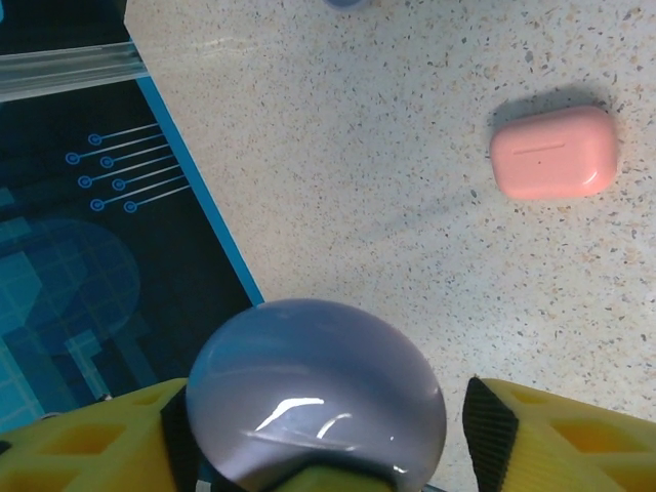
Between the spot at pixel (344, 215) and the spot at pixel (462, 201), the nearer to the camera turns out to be the spot at pixel (462, 201).
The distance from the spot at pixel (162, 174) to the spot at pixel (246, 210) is 0.206 meters.
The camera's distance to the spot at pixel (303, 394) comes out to 0.071 meters.
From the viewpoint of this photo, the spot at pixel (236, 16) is 0.371 meters away.
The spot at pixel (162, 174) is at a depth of 0.630 meters.
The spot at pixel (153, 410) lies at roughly 0.073 meters from the camera.
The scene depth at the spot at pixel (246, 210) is 0.515 meters.
